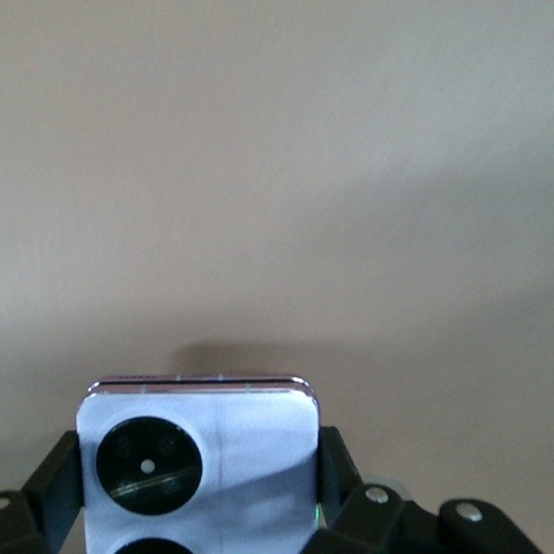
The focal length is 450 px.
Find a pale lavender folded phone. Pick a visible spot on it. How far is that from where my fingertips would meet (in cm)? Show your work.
Where the fingertips would meet: pixel (201, 441), depth ≈ 16.4 cm
Pale lavender folded phone: pixel (196, 461), depth ≈ 13.2 cm
Forward = object depth − fingertip depth = 13.2 − 16.4 = -3.2 cm
Right of the fingertips ≈ 0.1 cm
Down from the fingertips ≈ -0.6 cm
Straight-line distance = √(forward² + right² + down²) = √((-3.2)² + 0.1² + (-0.6)²) = 3.3 cm
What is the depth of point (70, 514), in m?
0.134
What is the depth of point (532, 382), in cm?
18.4
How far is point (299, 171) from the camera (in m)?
0.184
